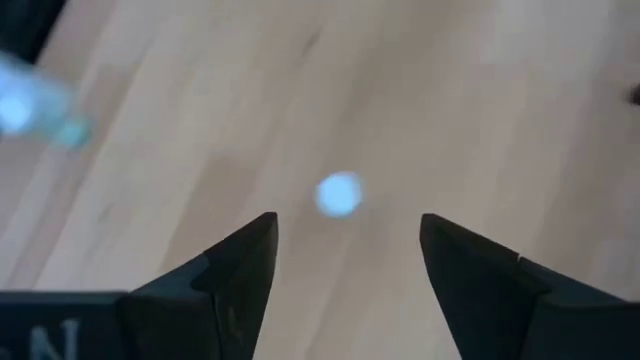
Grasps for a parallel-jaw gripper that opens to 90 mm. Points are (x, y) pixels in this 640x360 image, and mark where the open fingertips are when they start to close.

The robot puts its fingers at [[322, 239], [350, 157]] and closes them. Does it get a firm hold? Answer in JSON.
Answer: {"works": true}

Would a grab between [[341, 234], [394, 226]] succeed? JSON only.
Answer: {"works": false, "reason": "slips"}

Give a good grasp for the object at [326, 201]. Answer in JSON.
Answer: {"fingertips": [[307, 189], [369, 207]]}

